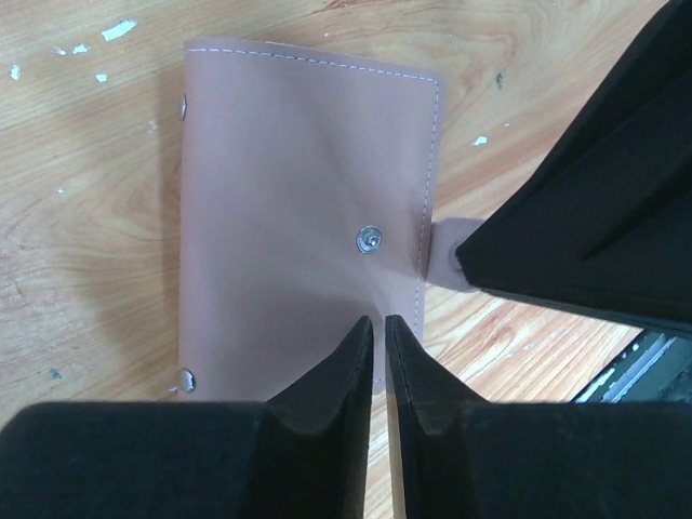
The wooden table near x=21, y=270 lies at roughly 123mm from the camera.
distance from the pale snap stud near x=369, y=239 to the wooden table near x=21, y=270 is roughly 92mm
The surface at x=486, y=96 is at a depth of 179mm.
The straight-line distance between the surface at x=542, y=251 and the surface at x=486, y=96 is 99mm.
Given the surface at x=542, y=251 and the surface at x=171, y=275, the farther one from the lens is the surface at x=171, y=275.
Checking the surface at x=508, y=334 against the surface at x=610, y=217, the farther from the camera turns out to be the surface at x=508, y=334.
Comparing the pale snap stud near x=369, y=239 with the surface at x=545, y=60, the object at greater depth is the surface at x=545, y=60.
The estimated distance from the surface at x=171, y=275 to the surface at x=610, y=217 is 115mm.
